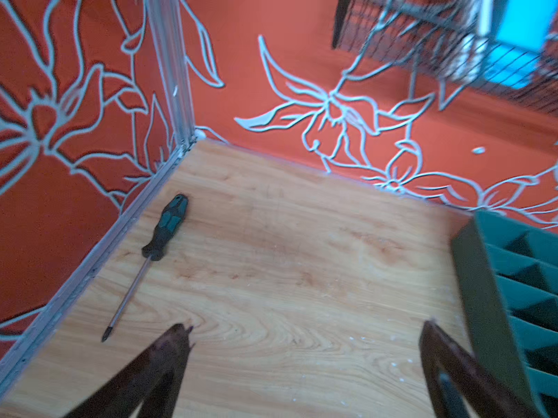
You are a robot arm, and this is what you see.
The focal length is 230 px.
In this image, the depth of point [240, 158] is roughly 0.525 m.
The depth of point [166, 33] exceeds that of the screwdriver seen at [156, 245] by 0.057 m.
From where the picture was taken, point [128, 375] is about 0.072 m away.
